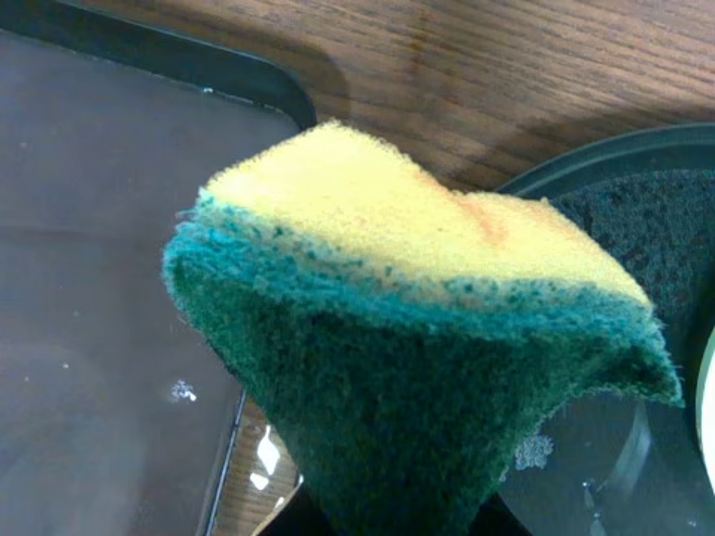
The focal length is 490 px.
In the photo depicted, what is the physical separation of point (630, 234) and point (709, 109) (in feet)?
0.237

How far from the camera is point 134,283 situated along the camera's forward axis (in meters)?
0.212

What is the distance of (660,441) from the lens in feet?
0.689

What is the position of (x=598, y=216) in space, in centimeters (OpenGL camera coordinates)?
(10.7, 2.3, -20.7)

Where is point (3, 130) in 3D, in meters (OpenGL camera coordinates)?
(-0.145, 0.057, -0.210)

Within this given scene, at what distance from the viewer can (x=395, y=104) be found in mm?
212

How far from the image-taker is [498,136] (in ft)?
0.695

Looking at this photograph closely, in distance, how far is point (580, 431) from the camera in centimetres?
21.0

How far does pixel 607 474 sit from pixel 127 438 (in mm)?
213

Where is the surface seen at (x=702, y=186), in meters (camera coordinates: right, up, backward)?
(0.156, 0.037, -0.205)

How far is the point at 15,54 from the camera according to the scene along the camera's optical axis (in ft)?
0.685

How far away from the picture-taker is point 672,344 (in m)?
0.209

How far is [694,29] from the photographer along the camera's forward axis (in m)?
0.210

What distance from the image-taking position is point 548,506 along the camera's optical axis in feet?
0.691

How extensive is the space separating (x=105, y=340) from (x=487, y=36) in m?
0.212

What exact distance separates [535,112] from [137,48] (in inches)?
6.65

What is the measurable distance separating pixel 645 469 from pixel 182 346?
0.215m

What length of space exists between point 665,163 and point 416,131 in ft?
0.363
